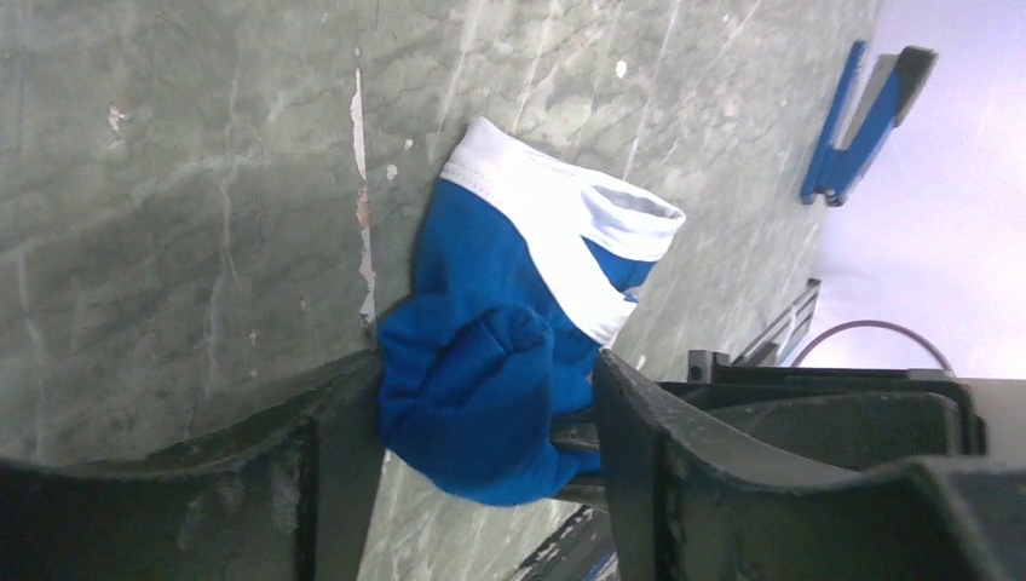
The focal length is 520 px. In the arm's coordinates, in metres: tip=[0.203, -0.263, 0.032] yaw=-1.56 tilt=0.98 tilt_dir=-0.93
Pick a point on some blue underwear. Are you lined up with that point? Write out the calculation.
Blue underwear: pixel (484, 363)
Going straight down, the gripper lands at: (490, 355)
Error right in the image: about -0.008 m
Error up in the image: about 0.002 m
Image right, in the arm's axes = (cos(yaw), sin(yaw)) = (cos(-1.56), sin(-1.56)) = (0.011, -1.000)
Image up, in the arm's axes = (-sin(yaw), cos(yaw)) = (1.000, 0.011)
Move = error right * image right + error up * image up = -0.008 * (0.011, -1.000) + 0.002 * (1.000, 0.011) = (0.002, 0.008) m
Goal = tip + move = (0.203, -0.263) + (0.002, 0.008) = (0.205, -0.255) m
Length of the move = sqrt(0.002^2 + 0.008^2) = 0.008 m
Lined up (within 0.02 m)? 0.008 < 0.02, so yes
